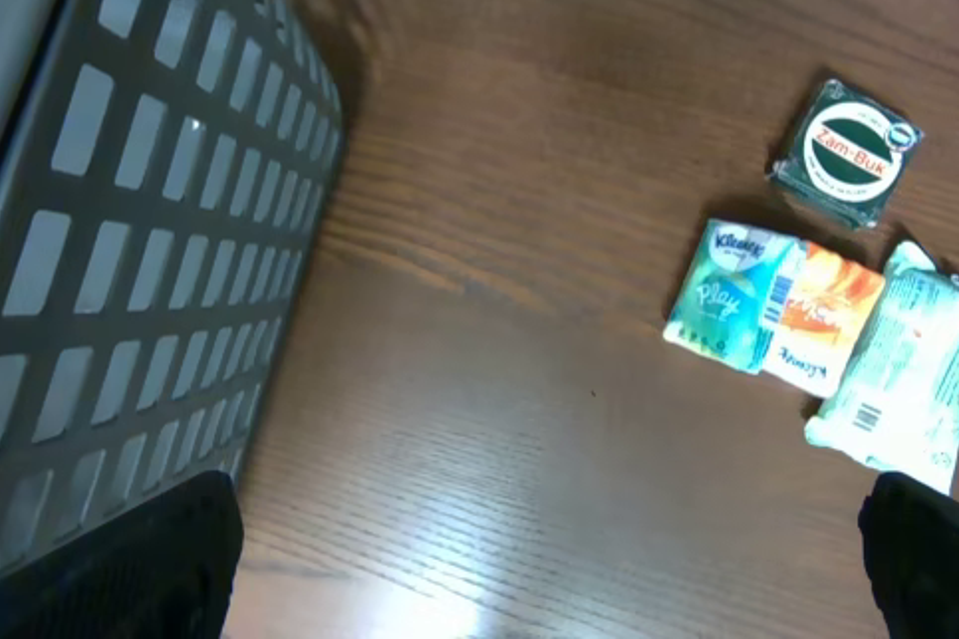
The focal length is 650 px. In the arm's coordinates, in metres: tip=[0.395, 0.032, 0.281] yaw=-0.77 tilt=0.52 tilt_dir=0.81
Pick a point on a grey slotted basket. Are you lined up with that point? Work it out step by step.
Grey slotted basket: at (96, 340)
Spot straight below the gripper: (542, 371)
Gap right in the image ≈ -0.131 m
Gap up in the image ≈ 0.020 m
Image right, in the arm's axes = (cos(yaw), sin(yaw)) = (cos(-0.77), sin(-0.77)) = (0.718, -0.696)
Image up, in the arm's axes = (-sin(yaw), cos(yaw)) = (0.696, 0.718)
Move = gap right · image right + gap up · image up = -0.131 · (0.718, -0.696) + 0.020 · (0.696, 0.718) = (-0.080, 0.106) m
Target = tip + move = (0.395, 0.032) + (-0.080, 0.106) = (0.315, 0.138) m
Distance to move = √((-0.080)² + 0.106²) = 0.133 m
Lined up (within 0.02 m)? 0.133 ≥ 0.02, so no
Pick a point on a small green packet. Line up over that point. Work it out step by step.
Small green packet: at (854, 141)
Spot straight below the gripper: (542, 371)
Gap right in the image ≈ 0.172 m
Gap up in the image ≈ 0.131 m
Image right, in the arm's axes = (cos(yaw), sin(yaw)) = (cos(-0.77), sin(-0.77)) = (0.718, -0.696)
Image up, in the arm's axes = (-sin(yaw), cos(yaw)) = (0.696, 0.718)
Move = gap right · image right + gap up · image up = 0.172 · (0.718, -0.696) + 0.131 · (0.696, 0.718) = (0.215, -0.026) m
Target = tip + move = (0.395, 0.032) + (0.215, -0.026) = (0.610, 0.006) m
Distance to move = √(0.215² + (-0.026)²) = 0.217 m
Lined up already (within 0.02 m)? 0.217 ≥ 0.02, so no
